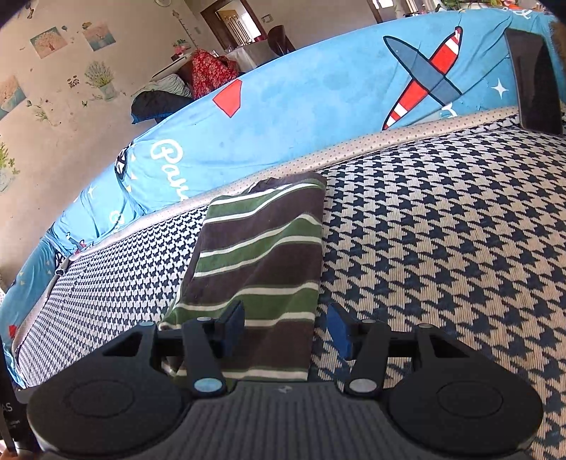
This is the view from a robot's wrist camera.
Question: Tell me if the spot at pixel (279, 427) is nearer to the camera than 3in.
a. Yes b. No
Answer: a. Yes

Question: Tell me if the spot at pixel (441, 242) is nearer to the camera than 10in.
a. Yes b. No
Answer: a. Yes

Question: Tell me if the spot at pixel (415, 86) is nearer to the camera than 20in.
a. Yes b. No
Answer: a. Yes

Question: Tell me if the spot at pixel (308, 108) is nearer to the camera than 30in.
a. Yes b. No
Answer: a. Yes

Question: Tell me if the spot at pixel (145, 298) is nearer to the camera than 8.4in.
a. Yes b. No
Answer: b. No

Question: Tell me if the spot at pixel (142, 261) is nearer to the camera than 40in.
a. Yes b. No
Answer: a. Yes

